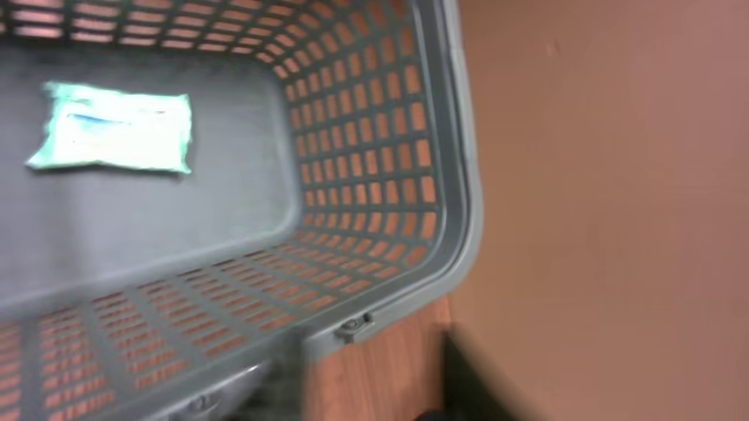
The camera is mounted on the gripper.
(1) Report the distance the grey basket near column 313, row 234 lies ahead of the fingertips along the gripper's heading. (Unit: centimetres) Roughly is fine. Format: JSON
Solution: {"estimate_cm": 33}
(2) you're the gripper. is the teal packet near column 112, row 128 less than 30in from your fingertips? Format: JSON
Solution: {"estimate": true}
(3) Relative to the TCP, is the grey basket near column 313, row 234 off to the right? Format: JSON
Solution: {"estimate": false}
